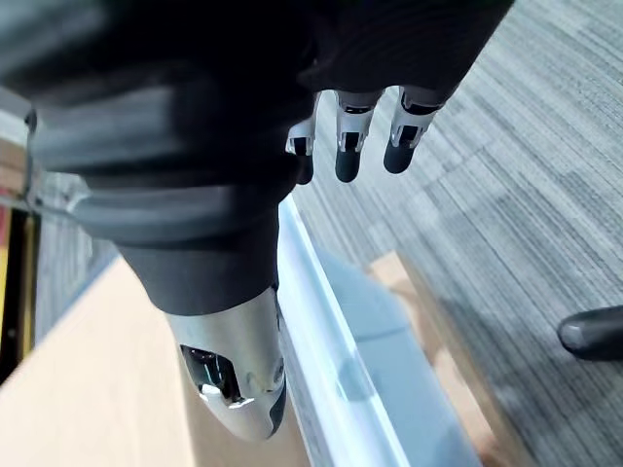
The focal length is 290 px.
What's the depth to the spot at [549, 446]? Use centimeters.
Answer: Roughly 45.5 centimeters
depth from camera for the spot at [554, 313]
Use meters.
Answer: Roughly 0.495 meters
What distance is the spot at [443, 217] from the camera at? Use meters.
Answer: Roughly 0.636 meters
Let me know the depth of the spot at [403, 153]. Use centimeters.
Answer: Roughly 16.4 centimeters
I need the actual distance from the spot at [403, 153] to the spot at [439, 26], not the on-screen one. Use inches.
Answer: Roughly 4.2 inches
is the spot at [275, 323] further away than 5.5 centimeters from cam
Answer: Yes
